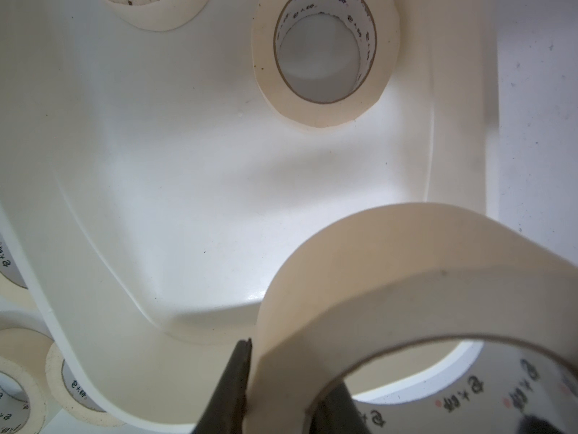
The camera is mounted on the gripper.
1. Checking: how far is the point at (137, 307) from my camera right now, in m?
Approx. 0.241 metres
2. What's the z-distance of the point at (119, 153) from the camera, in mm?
Approx. 233 millimetres
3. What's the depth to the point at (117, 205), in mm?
Approx. 239 millimetres
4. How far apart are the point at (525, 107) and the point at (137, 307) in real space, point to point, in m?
Approx. 0.421 metres
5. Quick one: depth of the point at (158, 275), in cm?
Approx. 25.6 centimetres
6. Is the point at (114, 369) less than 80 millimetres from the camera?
No
